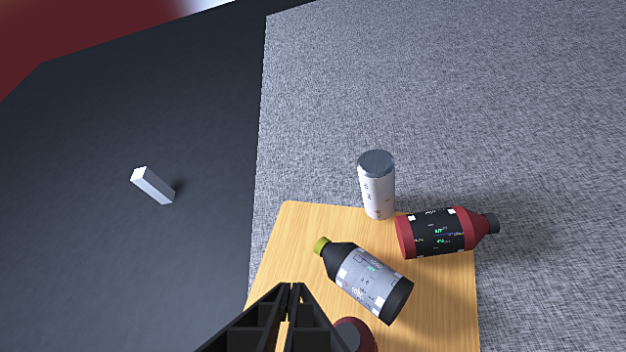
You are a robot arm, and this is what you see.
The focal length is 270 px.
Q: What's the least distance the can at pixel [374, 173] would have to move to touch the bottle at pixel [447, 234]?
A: 0.019 metres
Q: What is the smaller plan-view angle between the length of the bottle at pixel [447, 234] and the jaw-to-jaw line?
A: 4 degrees
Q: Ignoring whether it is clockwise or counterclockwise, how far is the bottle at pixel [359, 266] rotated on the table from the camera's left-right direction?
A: 41 degrees
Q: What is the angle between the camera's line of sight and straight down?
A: 40 degrees
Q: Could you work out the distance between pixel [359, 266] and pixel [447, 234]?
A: 0.129 metres
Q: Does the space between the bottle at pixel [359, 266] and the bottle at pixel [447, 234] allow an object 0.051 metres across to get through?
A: No
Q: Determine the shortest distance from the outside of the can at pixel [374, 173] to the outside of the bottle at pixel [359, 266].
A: 0.064 metres
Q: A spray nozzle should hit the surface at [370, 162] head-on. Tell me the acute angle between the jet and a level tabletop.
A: 90 degrees
